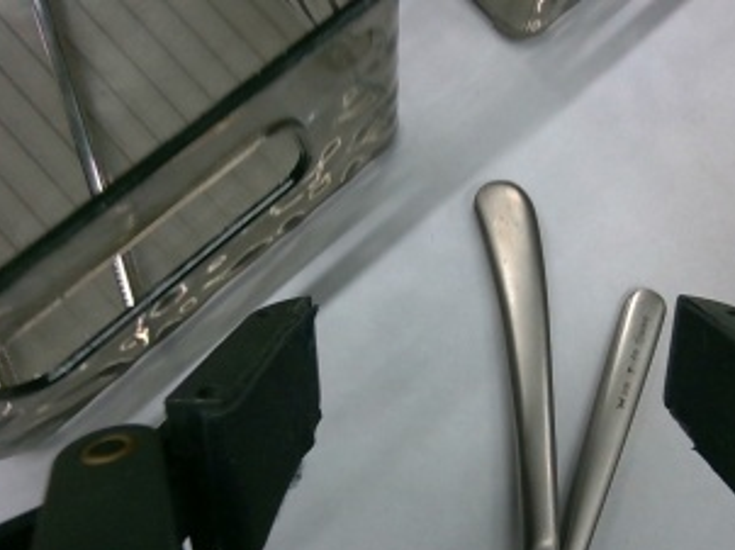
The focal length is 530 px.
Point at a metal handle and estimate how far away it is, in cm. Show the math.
Position in the image: (641, 317)
Edges: (587, 430), (624, 442)
Apparent size = sqrt((624 - 587)**2 + (442 - 430)**2) = 39 px
Physical size ~ 1.2 cm
Distance from the camera = focal length * physical size / apparent size = 530 * 1.2 / 39 = 16.3 cm
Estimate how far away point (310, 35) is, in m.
0.09
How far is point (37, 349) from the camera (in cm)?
13.2
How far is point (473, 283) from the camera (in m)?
0.17
